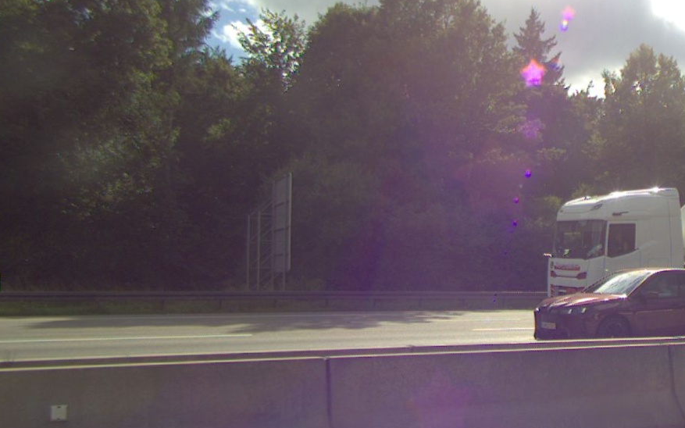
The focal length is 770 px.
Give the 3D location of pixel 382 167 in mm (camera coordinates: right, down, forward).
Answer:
(2207, -2340, 41316)

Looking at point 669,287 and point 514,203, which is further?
point 514,203

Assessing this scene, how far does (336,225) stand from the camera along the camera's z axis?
116ft

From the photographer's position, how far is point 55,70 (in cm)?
4205

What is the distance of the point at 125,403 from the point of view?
5.55 metres

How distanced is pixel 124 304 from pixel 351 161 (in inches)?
579

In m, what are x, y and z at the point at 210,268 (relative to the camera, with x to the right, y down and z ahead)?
(-7.12, 2.97, 45.12)

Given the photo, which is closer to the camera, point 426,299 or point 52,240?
point 426,299

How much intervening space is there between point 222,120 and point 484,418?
55.7 metres

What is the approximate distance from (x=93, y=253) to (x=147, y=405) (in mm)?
37284

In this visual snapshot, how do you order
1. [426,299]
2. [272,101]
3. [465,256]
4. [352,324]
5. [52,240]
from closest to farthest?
1. [352,324]
2. [426,299]
3. [465,256]
4. [52,240]
5. [272,101]

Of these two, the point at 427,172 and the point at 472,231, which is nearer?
the point at 472,231

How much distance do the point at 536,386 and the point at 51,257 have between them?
1543 inches

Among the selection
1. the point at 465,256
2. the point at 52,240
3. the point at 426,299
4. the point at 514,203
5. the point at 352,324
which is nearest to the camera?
the point at 352,324

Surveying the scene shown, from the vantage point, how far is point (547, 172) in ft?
173

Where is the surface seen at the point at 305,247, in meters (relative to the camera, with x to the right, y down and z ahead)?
(-1.53, 1.47, 35.99)

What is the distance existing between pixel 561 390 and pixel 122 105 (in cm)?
3747

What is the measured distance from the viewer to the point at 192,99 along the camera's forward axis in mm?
70052

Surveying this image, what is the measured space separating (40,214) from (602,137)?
33.3 metres

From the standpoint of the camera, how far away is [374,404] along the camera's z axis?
19.9 feet

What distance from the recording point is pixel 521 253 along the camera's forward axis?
39448 millimetres

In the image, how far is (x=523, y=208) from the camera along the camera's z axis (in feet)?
138

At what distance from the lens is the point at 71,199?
42662 millimetres
